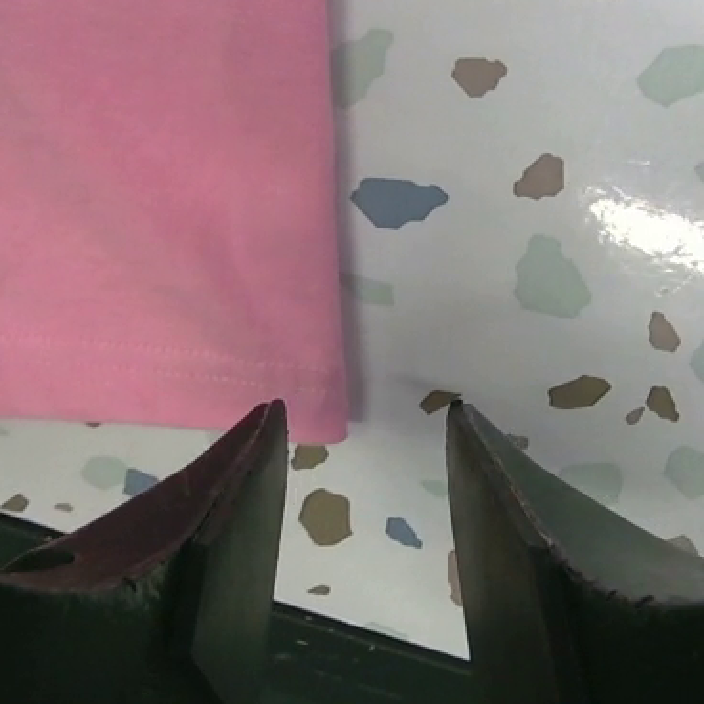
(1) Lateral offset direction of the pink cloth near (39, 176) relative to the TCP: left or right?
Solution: left
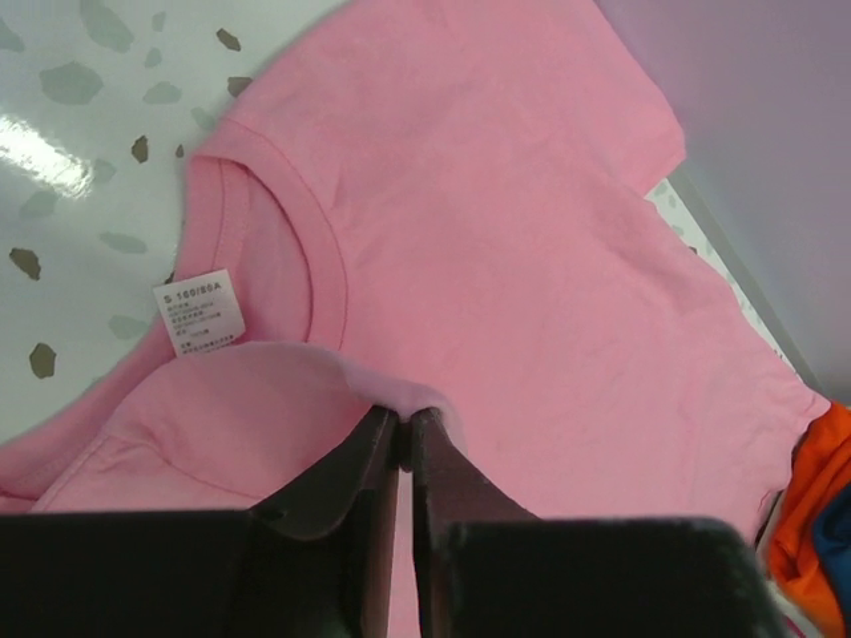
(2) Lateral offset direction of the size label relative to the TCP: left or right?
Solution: left
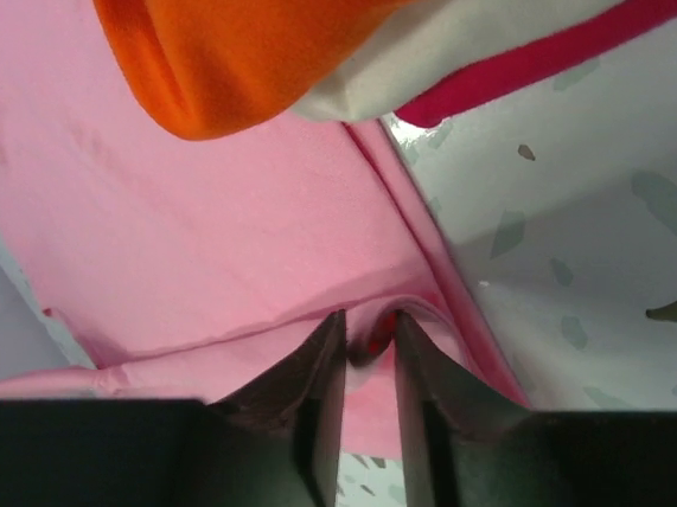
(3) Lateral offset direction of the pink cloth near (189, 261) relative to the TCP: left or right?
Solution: left
